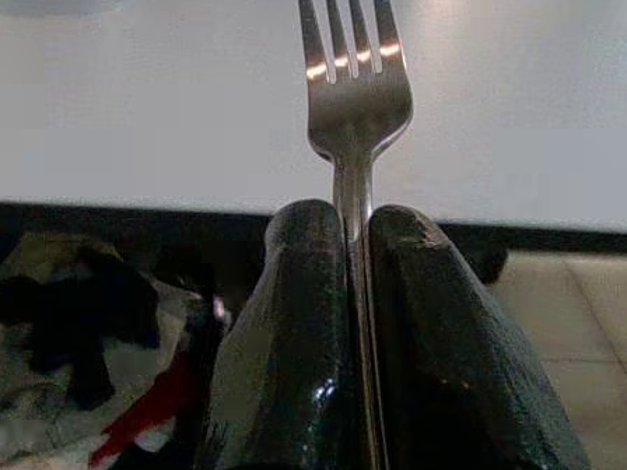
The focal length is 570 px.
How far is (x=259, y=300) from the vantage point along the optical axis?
72mm

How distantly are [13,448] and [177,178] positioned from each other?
0.555 m

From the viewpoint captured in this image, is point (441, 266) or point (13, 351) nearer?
point (441, 266)

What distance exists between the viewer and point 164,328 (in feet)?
2.736

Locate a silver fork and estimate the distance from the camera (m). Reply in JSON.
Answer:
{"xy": [351, 86], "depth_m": 0.123}

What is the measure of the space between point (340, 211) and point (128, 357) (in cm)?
73.6

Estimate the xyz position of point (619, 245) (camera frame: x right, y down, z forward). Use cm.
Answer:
(12.3, 0.4, 22.8)

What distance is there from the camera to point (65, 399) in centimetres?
69.9

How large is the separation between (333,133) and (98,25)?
0.359 m

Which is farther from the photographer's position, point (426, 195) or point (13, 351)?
point (13, 351)

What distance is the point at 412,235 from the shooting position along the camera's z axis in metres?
0.084

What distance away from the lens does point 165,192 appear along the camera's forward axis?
0.750 ft

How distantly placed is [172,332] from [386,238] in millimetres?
794

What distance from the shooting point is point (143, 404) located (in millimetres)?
752

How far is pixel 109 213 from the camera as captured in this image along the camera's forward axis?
0.222 metres

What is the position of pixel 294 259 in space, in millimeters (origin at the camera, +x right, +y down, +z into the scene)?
(-2, 3, 76)

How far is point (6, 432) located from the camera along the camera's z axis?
25.56 inches

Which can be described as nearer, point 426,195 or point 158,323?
point 426,195
